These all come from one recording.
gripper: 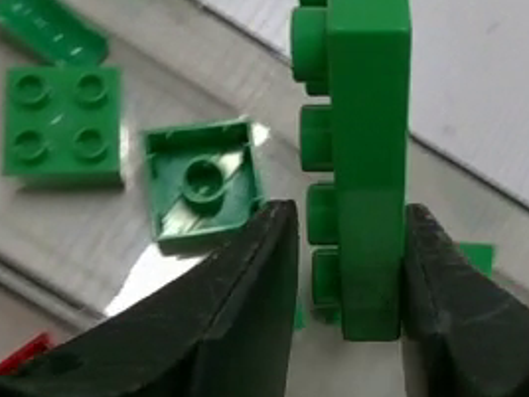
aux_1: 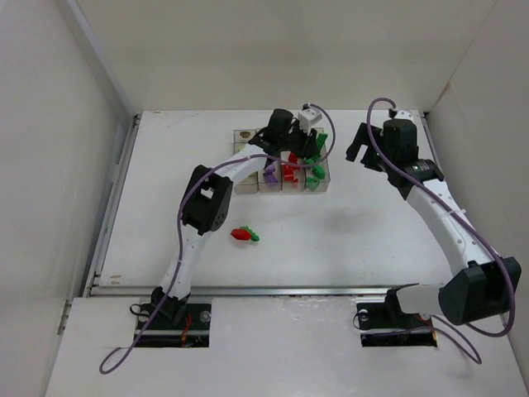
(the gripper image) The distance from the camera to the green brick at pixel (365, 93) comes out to 9.5 cm.
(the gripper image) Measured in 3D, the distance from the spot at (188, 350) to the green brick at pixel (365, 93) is 3.7 cm.
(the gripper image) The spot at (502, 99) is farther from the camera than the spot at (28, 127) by 3.9 cm.
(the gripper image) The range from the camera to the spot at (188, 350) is 8.2 cm.
